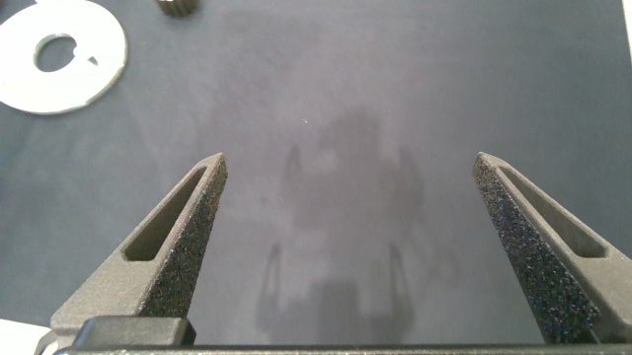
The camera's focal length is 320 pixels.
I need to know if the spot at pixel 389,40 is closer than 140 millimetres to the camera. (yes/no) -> No
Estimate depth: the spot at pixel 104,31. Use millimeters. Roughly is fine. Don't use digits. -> Three hundred thirty-eight millimetres
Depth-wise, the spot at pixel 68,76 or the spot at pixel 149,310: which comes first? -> The spot at pixel 149,310
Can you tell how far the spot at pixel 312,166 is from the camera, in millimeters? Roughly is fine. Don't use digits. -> Three hundred four millimetres
